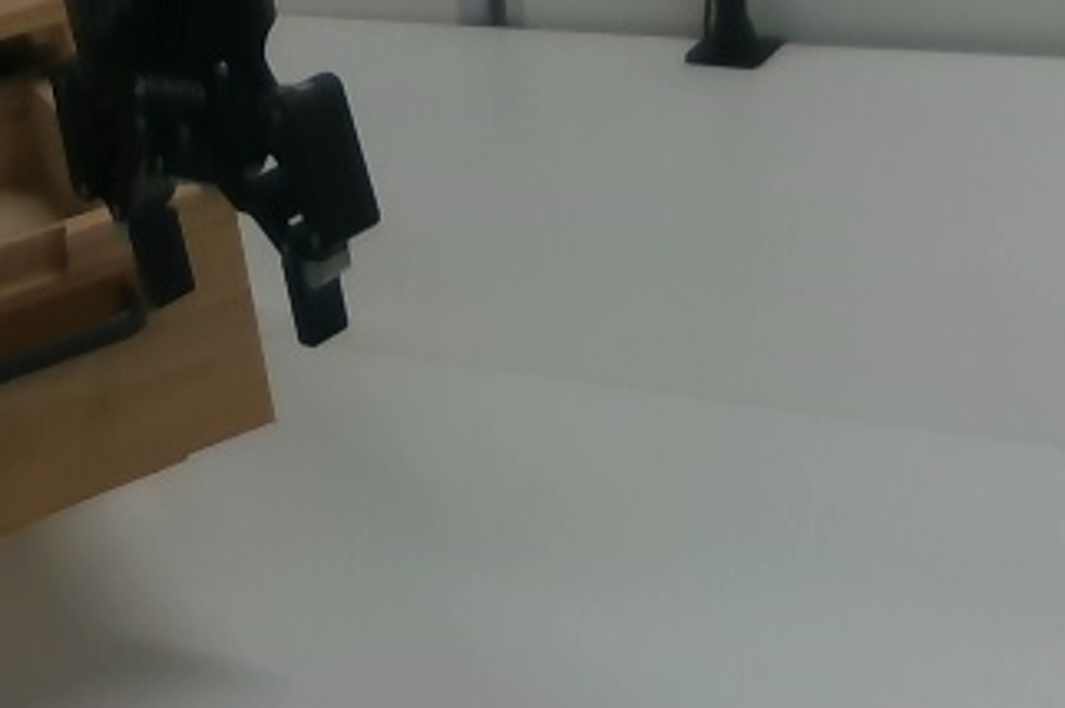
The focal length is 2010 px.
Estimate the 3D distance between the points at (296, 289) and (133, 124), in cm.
8.8
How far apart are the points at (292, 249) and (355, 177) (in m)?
0.036
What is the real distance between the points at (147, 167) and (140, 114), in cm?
4.0
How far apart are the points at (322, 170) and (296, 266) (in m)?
0.045
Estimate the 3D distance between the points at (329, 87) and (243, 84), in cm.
3.3
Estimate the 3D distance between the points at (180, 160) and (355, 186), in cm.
7.7
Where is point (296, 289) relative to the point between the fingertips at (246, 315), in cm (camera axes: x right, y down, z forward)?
2.3, -0.6, -4.9
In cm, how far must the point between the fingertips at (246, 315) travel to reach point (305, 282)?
5.6
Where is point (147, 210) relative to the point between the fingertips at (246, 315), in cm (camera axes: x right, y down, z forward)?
-4.1, -4.3, 0.8
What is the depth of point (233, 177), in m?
0.734
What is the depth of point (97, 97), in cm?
79.0
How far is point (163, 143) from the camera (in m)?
0.763
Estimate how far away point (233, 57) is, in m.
0.718
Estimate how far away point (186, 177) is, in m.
0.764
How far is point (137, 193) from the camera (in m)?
0.790
